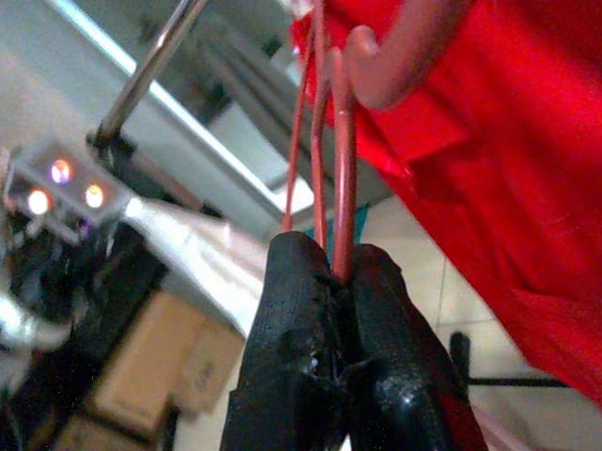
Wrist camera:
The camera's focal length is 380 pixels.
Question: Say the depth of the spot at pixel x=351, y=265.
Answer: 7.8 cm.

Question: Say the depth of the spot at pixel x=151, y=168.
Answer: 56.5 cm.

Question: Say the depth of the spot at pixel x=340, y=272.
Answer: 7.6 cm.

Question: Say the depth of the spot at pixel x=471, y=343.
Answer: 92.4 cm.

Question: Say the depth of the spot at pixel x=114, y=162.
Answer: 53.0 cm.

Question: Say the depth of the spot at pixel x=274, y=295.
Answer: 6.8 cm.

